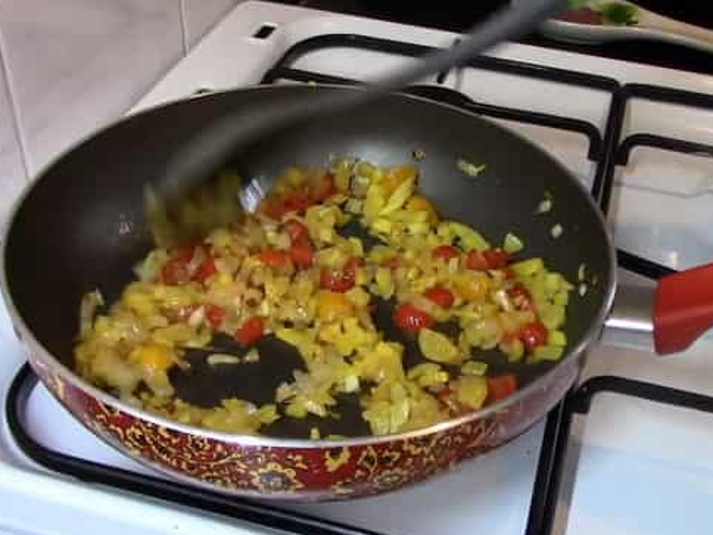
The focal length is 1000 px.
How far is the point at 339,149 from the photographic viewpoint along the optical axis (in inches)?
30.2

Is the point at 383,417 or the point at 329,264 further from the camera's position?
the point at 329,264

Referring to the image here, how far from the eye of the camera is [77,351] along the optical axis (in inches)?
23.9

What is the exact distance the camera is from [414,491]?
1.75 ft

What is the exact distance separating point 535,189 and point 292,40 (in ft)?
1.02

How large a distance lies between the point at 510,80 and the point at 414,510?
0.46 metres

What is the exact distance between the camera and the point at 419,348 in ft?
2.08

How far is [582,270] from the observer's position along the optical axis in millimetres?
656

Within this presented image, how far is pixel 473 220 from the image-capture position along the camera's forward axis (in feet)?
2.43

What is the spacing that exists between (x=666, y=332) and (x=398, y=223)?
0.25m

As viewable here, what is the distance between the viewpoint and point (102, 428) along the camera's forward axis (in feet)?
1.61

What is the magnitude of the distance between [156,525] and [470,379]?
0.21 m

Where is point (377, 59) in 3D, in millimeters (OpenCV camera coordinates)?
(19, -185, 889)

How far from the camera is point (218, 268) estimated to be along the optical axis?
0.67 metres

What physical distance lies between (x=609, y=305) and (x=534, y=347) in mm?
109

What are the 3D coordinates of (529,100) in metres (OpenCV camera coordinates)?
(0.15, -0.14, 0.84)

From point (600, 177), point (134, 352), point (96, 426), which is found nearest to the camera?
point (96, 426)

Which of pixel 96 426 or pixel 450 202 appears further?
pixel 450 202

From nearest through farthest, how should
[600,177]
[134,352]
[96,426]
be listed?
[96,426] < [134,352] < [600,177]

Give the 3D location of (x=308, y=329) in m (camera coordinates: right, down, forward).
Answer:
(-0.03, 0.04, 0.65)

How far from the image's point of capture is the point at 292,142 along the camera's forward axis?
0.76 m

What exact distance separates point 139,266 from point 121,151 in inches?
3.1

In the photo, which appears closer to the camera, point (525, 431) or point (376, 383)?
point (525, 431)
